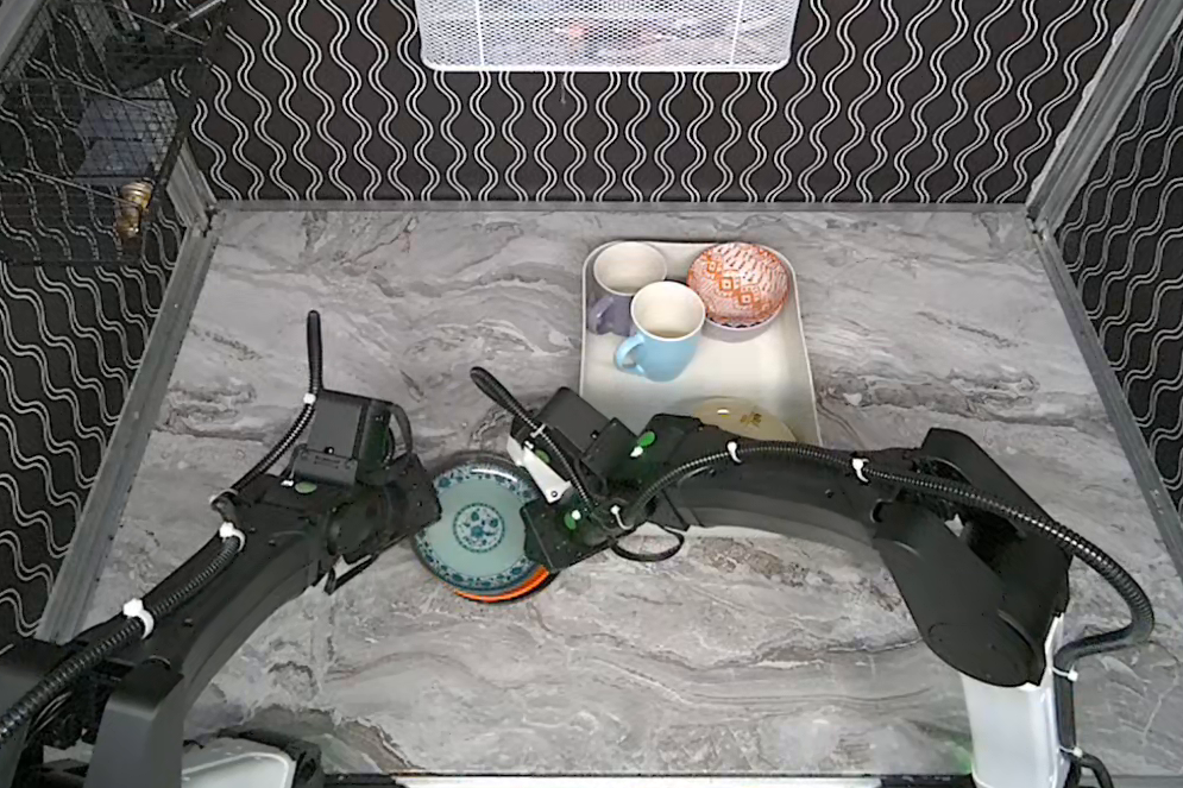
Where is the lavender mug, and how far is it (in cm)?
(611, 316), 105.7 cm
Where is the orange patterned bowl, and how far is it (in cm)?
(737, 283), 108.6 cm
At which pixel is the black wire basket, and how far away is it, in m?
(60, 150), 0.948 m
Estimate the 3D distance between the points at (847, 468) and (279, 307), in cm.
79.3
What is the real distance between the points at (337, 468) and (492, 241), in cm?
53.8
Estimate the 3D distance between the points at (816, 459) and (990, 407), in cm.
55.4
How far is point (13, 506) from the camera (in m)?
0.87
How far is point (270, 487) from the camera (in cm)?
64.9
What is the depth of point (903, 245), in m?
1.19
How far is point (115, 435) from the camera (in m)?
1.06
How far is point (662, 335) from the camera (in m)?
0.97
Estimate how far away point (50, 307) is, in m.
0.92
